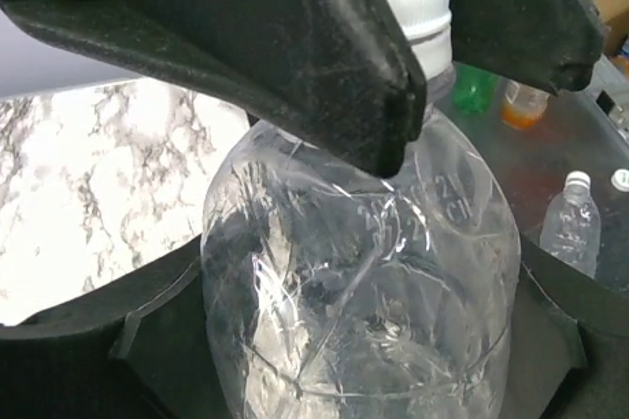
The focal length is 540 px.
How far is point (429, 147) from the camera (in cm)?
9.2
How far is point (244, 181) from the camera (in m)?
0.095
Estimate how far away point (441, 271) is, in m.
0.086
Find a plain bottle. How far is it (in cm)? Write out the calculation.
Location: (572, 225)
Edges: (546, 218), (600, 226)
Apparent span = sqrt((600 - 546)**2 + (226 - 218)**2) = 55 px
Actual span ~ 6.5 cm
Distance = focal length * actual span / apparent span = 540 * 6.5 / 55 = 63.8 cm
